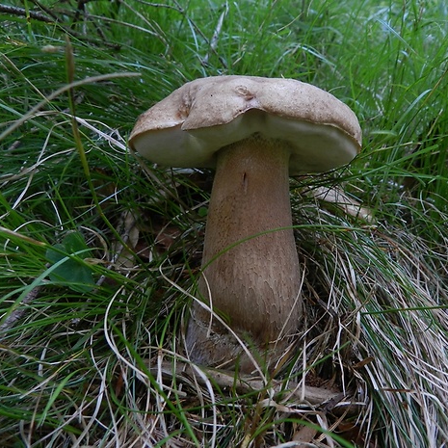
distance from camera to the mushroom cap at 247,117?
10.3 inches
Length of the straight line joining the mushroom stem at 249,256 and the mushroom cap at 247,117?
2.9 inches
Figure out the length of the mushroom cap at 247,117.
4.2 inches
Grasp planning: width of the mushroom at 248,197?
4.5 inches
